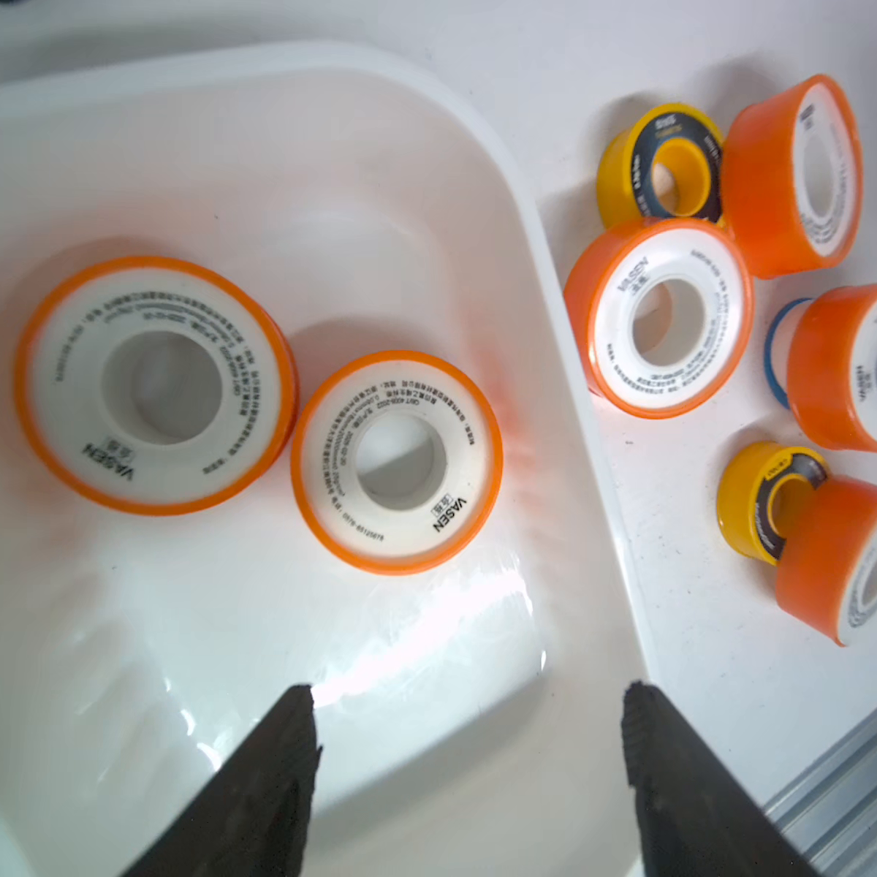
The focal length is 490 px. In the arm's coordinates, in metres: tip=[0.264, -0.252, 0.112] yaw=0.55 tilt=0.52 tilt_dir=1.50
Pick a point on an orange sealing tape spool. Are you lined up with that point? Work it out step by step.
Orange sealing tape spool: pixel (794, 162)
Where the gripper would land: (418, 580)
Offset right in the picture ≈ 0.144 m
Offset up in the picture ≈ 0.141 m
Picture right, in the arm's axes = (cos(yaw), sin(yaw)) = (cos(0.55), sin(0.55)) = (0.853, 0.523)
Picture up, in the arm's axes = (-sin(yaw), cos(yaw)) = (-0.523, 0.853)
Move = offset right · picture right + offset up · picture up = 0.144 · (0.853, 0.523) + 0.141 · (-0.523, 0.853) = (0.049, 0.196) m
Goal = tip + move = (0.264, -0.252) + (0.049, 0.196) = (0.313, -0.056) m
Length of the move = √(0.049² + 0.196²) = 0.202 m
Lined up (within 0.02 m)? 0.202 ≥ 0.02, so no
